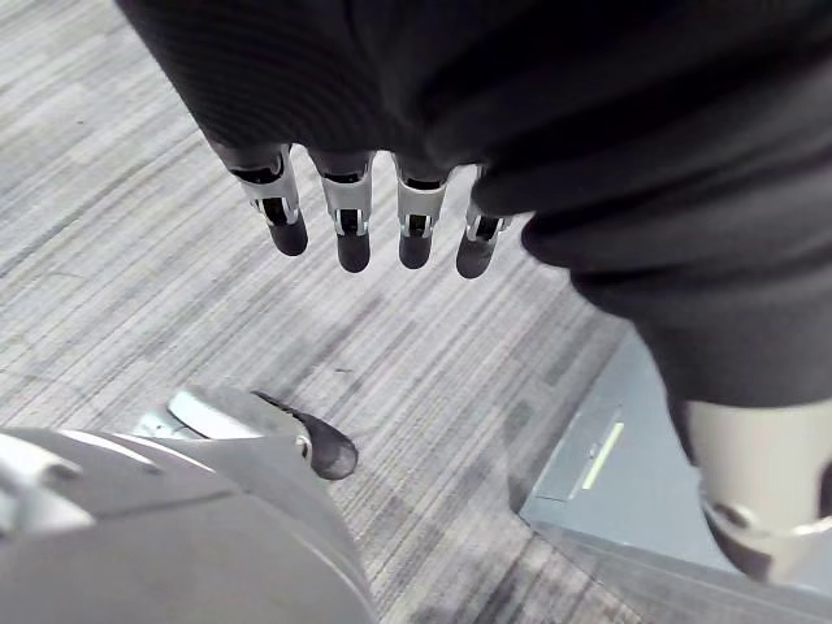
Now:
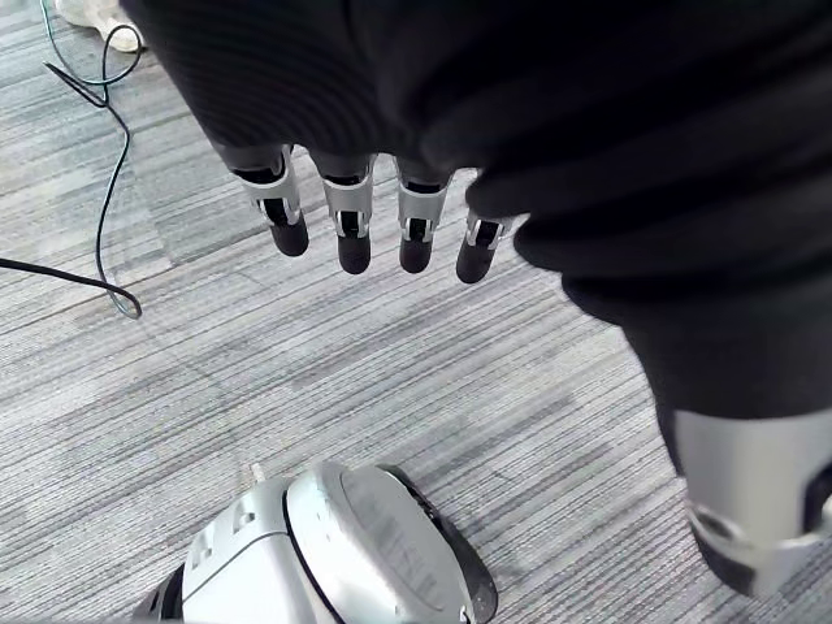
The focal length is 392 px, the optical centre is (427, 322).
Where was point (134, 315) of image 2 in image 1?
out of view
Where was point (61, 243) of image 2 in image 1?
out of view
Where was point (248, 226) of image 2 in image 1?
[45, 228]
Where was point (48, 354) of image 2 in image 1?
out of view
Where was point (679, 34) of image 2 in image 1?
on the gripper
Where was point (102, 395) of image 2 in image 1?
out of view
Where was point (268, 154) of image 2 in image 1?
on the gripper
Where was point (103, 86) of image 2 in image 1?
out of view
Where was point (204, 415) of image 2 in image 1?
[69, 406]
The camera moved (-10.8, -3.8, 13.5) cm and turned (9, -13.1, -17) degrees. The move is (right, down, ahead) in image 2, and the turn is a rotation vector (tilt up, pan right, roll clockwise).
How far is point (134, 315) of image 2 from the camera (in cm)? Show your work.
In image 1: out of view, so can't triangulate
Depth ≈ 52.0 cm
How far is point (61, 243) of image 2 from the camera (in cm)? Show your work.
In image 1: out of view, so can't triangulate
Depth ≈ 55.4 cm
